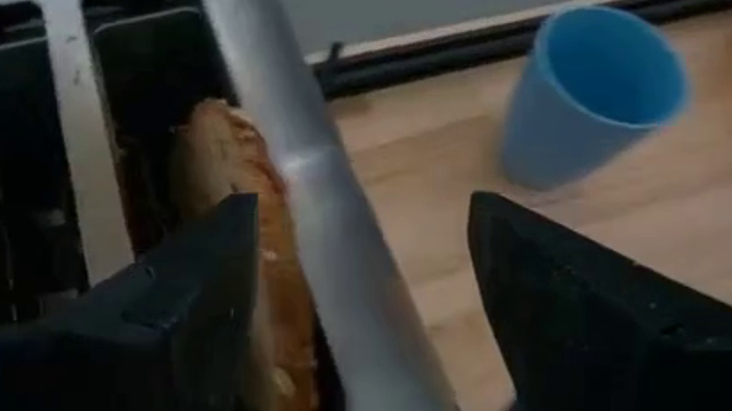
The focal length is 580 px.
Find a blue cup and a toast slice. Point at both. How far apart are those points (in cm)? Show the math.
Blue cup: at (602, 88), depth ≈ 33.3 cm
Toast slice: at (221, 166), depth ≈ 13.9 cm
Offset in the image plane ≈ 19.0 cm
Depth offset = 33.3 - 13.9 = 19.4 cm
Straight-line distance = √(offset in the image plane² + depth offset²) = √(19.0² + 19.4²) = 27.2 cm
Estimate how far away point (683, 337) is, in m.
0.06
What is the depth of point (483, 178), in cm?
37.0
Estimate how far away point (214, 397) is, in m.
0.08
